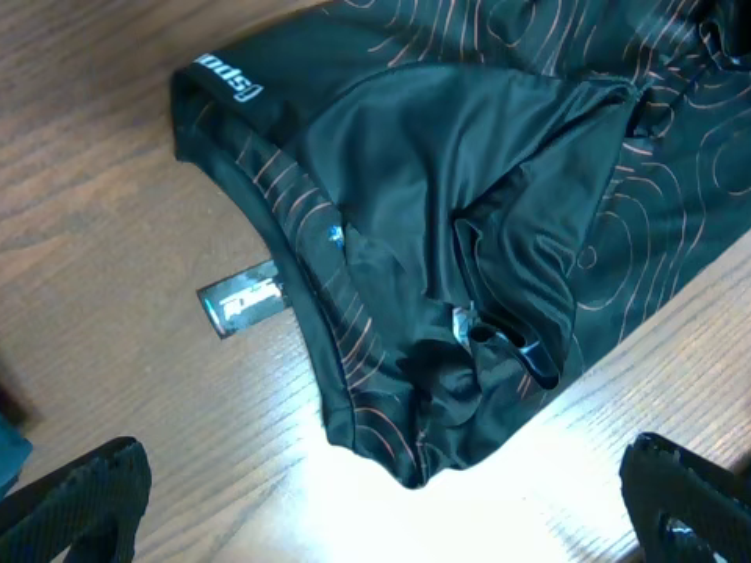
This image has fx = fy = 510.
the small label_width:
29 millimeters.
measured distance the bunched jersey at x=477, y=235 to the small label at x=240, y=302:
144 millimeters.
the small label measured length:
45 millimeters.
